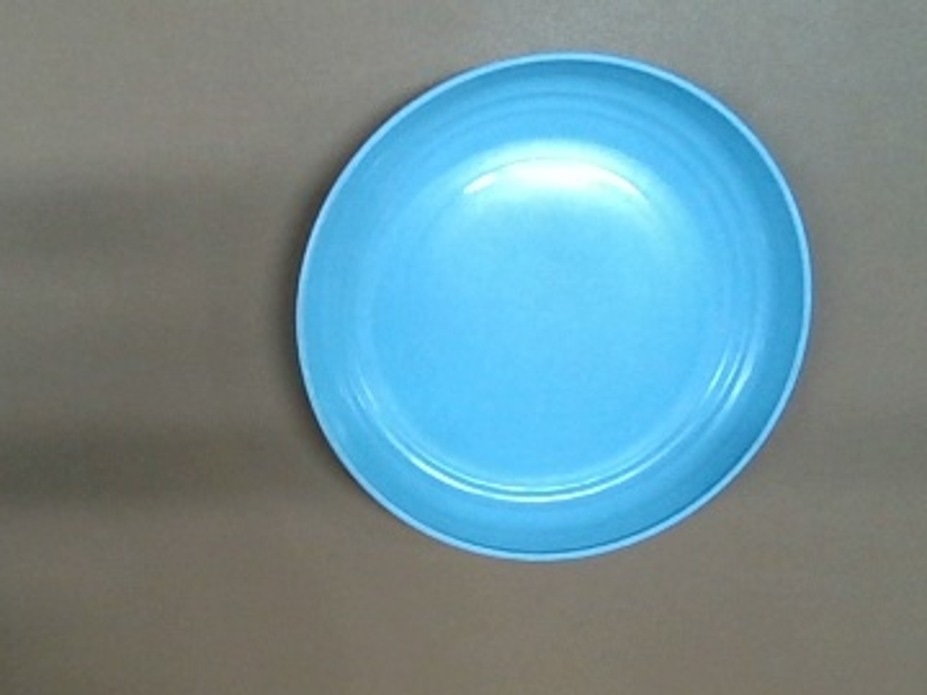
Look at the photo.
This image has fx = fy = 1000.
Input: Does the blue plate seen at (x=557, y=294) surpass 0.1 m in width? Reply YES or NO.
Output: YES
